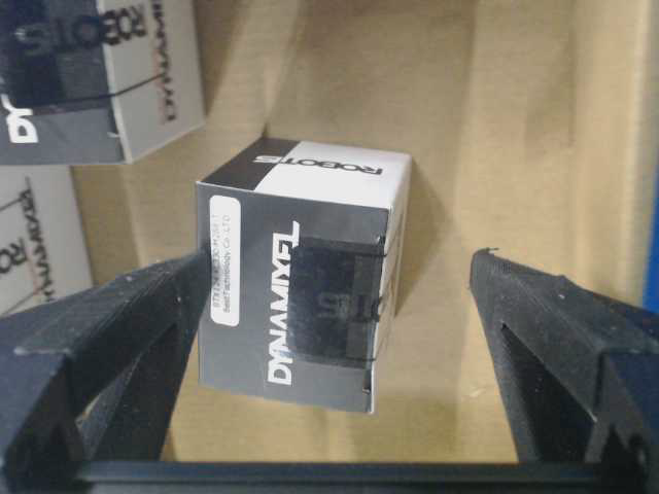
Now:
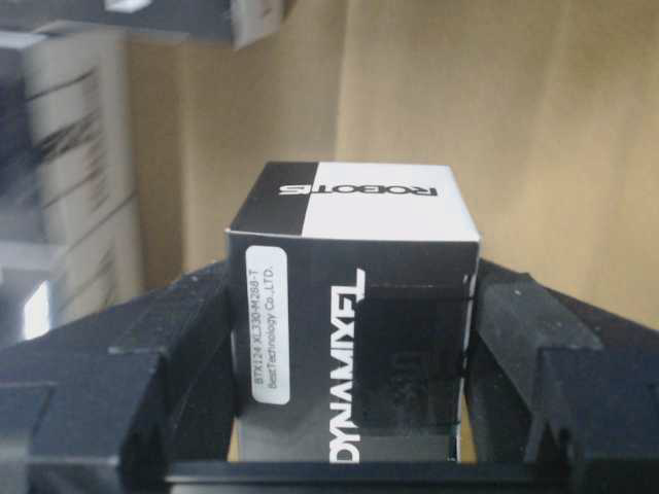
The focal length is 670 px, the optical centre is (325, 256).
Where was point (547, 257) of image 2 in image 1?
hidden
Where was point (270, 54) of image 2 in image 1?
[194, 151]
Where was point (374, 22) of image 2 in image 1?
[290, 107]
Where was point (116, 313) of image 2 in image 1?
on the gripper
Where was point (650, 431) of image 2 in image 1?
on the gripper
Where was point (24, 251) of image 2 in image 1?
out of view
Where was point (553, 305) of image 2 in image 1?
on the gripper
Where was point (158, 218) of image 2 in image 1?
hidden
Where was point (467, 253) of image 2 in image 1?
moved
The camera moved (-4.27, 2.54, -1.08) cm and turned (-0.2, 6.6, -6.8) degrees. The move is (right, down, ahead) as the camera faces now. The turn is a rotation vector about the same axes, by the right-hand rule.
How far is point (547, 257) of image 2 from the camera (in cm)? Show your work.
In image 1: hidden, so can't triangulate
Depth ~ 23.2 cm
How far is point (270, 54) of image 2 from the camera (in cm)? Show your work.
In image 1: (194, 151)
Lens distortion: small
Without the rotation = (194, 151) rotated by (0.2, -6.6, 6.8) degrees = (126, 126)
Disparity in x = 126 - 270 = -144 px
Pixels from centre = 126 - 325 = -199 px
Depth = (focal length * move right - pixels from centre * move ahead) / disparity = (670 * (-4.27) - (-199) * (-1.08)) / (-144) = (-2860.9 - 214.92) / (-144) = -3075.82 / (-144) = 21.4 cm
